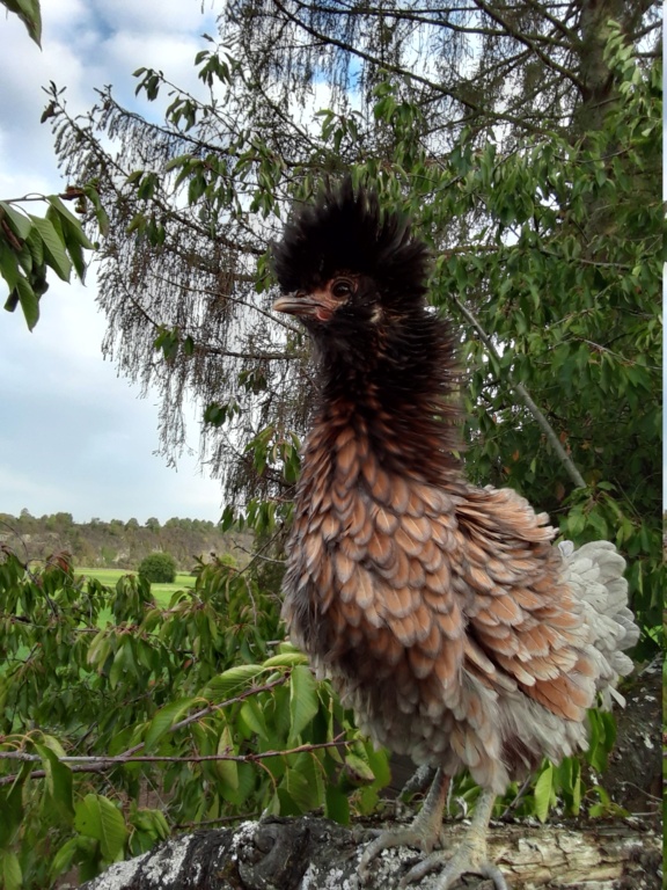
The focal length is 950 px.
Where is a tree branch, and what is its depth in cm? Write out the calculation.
Pixel: (528, 401)
Edges: (456, 297), (584, 487)
Apparent size = √((584 − 456)² + (487 − 297)²) = 229 px
Real size ≈ 30.0 cm
Distance = focal length × real size ÷ apparent size = 950 × 30.0 ÷ 229 = 124.5 cm
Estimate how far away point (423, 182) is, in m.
1.42
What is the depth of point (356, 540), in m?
0.77
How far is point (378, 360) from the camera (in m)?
0.82
